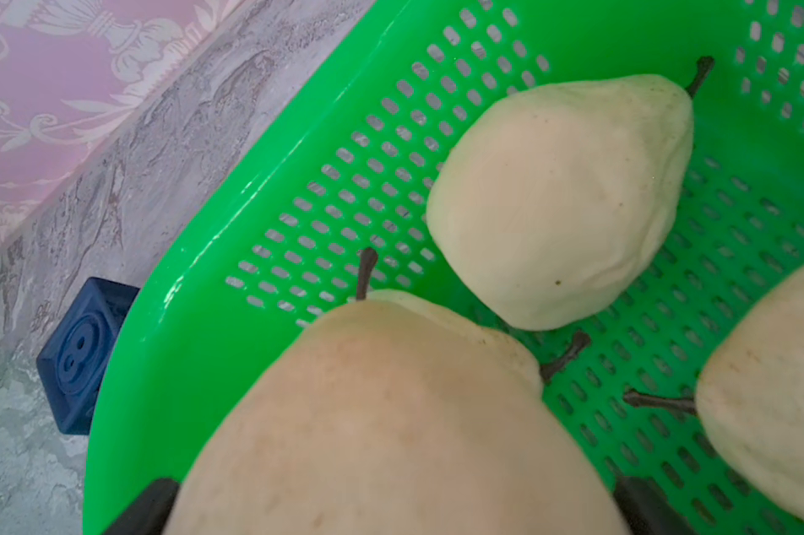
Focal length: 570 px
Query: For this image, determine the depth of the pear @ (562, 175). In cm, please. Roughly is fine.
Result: The camera sees the pear @ (562, 175) at a depth of 15 cm.
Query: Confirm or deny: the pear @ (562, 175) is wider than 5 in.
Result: nope
